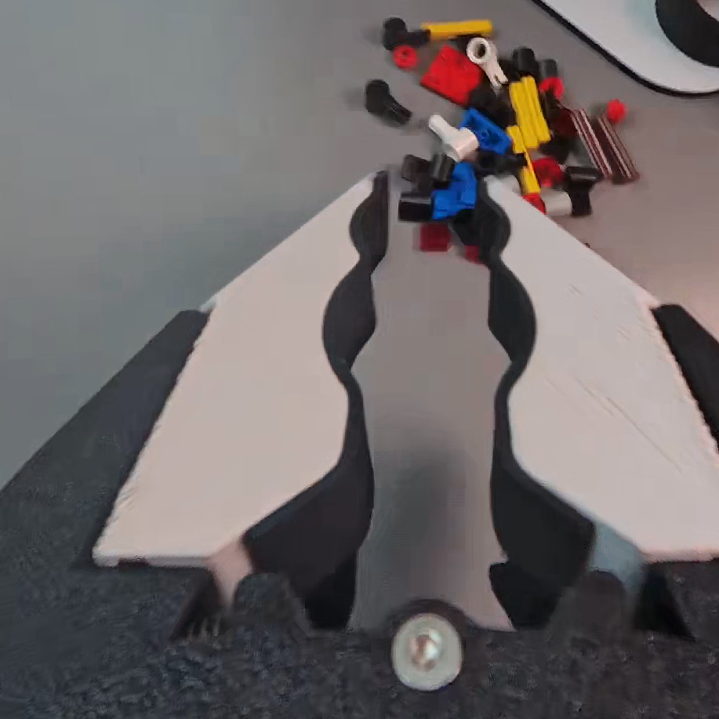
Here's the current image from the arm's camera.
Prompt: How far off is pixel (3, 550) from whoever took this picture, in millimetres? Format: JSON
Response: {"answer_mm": 72}

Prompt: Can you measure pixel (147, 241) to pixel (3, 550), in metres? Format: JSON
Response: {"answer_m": 0.12}

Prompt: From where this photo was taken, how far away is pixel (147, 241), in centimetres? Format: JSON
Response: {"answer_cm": 18}

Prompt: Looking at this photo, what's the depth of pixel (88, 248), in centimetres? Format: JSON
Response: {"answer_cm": 18}

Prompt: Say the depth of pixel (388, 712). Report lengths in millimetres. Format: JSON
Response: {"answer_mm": 54}

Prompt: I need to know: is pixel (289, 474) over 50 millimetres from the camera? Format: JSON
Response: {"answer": true}

